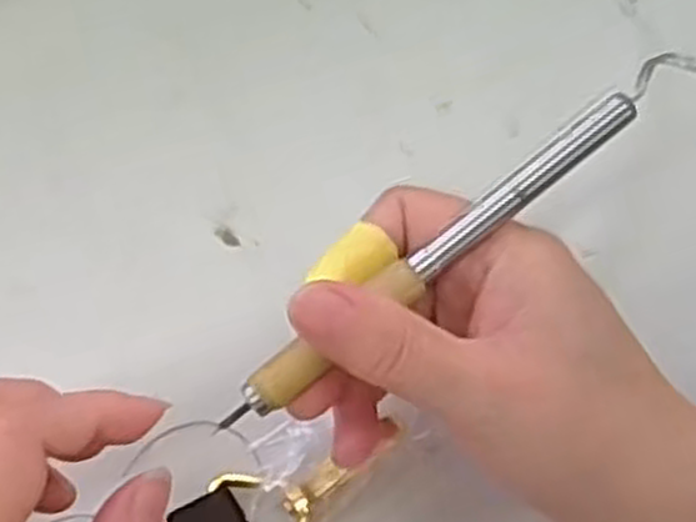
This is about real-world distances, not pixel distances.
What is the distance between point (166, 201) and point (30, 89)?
0.256 ft

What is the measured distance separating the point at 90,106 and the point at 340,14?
0.108 meters

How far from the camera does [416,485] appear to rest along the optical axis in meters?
0.299

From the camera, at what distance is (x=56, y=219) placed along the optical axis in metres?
0.356

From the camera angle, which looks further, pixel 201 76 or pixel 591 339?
pixel 201 76

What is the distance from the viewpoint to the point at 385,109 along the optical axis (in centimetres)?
37.4

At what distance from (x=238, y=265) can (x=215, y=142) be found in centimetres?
5.4

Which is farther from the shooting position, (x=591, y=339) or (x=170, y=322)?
(x=170, y=322)

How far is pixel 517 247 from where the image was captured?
250 mm

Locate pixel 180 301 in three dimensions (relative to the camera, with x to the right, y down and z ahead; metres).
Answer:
(-0.059, 0.014, 0.340)

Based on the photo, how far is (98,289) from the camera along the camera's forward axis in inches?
13.46

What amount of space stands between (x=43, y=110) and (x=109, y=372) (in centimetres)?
11.6

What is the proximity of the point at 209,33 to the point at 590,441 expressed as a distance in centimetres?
23.9

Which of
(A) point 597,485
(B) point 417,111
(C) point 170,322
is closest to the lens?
(A) point 597,485

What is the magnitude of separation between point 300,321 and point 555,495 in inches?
3.01

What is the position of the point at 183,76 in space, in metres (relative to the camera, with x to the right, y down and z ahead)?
(-0.066, -0.074, 0.383)

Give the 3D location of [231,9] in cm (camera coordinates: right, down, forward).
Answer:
(-4.8, -10.4, 39.8)

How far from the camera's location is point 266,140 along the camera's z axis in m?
0.368

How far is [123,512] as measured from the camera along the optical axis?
9.37 inches

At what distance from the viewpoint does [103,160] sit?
0.366m

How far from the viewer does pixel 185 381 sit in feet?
1.062

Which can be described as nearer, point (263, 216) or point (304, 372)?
point (304, 372)

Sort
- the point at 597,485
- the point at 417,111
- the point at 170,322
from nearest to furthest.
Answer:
the point at 597,485, the point at 170,322, the point at 417,111
